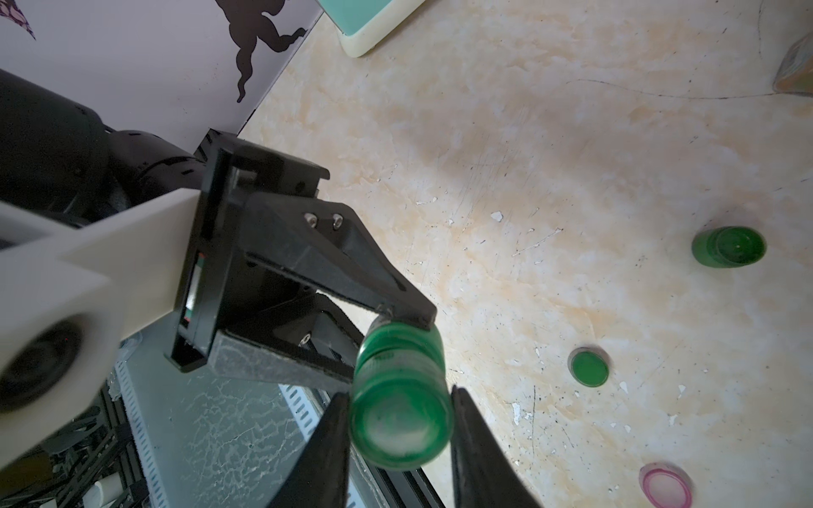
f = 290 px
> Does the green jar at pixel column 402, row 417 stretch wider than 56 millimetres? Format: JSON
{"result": false}
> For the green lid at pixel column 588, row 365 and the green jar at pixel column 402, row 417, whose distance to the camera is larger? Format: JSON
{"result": "green lid"}
